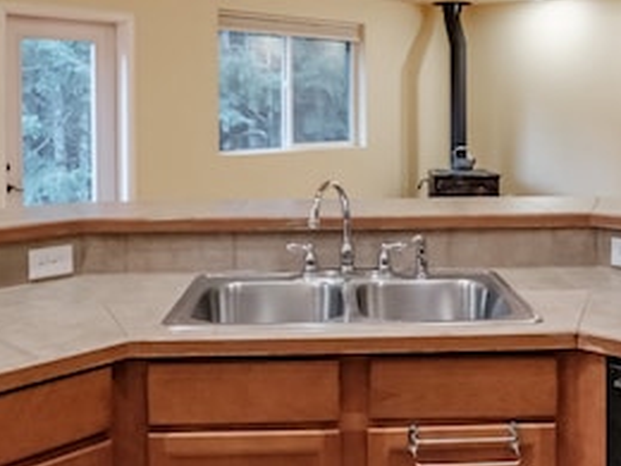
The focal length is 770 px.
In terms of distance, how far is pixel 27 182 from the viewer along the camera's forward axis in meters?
4.32

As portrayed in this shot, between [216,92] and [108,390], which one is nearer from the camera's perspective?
[108,390]

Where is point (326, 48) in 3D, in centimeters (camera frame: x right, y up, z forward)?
(13, 143, 583)

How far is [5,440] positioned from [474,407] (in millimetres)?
896

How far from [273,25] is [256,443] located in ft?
13.6

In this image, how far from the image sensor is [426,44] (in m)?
6.43

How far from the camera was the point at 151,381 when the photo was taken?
5.37ft

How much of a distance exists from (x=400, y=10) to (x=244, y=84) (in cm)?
170

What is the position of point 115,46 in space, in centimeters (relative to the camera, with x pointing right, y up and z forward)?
(-114, 111, 451)

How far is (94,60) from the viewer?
4.47 metres

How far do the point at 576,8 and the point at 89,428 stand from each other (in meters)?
5.19

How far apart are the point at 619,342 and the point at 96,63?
12.1 ft

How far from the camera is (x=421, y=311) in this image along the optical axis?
209cm

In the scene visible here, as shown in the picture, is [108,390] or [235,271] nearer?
[108,390]

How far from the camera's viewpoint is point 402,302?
6.86 feet

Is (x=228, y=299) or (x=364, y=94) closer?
(x=228, y=299)

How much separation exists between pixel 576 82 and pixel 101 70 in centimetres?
352

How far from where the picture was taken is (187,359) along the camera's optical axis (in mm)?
1624

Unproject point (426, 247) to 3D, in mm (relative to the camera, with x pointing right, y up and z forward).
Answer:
(328, -34, 2163)

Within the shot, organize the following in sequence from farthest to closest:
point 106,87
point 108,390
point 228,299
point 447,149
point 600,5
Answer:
point 447,149, point 600,5, point 106,87, point 228,299, point 108,390

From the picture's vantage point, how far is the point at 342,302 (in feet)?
6.80

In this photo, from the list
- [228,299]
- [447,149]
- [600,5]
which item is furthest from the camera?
[447,149]

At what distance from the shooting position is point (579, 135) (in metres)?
5.81
